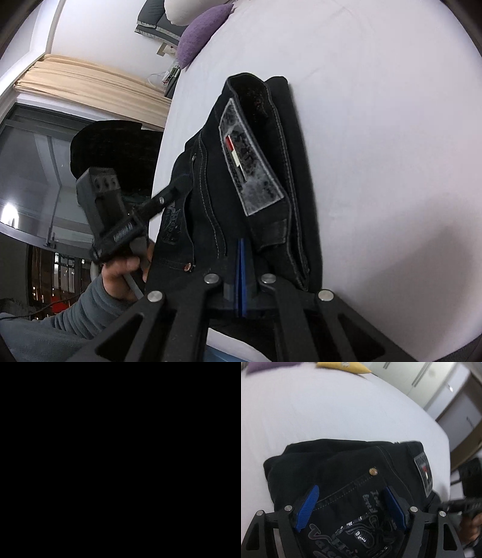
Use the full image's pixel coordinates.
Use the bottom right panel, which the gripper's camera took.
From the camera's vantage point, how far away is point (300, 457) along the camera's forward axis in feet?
0.437

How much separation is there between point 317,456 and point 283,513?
0.096 m

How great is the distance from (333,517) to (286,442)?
0.154 metres

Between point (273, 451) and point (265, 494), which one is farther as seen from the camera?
point (273, 451)

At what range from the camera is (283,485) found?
0.107 meters

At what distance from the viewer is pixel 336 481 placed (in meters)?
0.129

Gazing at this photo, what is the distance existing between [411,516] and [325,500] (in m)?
0.091

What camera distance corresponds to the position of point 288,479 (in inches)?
4.40

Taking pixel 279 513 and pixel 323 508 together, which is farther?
pixel 323 508

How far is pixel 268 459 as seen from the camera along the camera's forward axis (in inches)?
4.66

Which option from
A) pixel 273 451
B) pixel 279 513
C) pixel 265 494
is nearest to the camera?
pixel 279 513

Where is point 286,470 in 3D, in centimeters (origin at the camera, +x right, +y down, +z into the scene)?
(-9.7, 1.5, 11.6)

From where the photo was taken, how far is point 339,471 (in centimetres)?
13.5

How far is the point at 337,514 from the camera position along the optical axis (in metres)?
0.105

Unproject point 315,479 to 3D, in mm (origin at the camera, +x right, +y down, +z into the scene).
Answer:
(-57, 25, 125)

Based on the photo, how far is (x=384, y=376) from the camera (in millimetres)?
2036

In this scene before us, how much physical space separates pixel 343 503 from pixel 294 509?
58mm
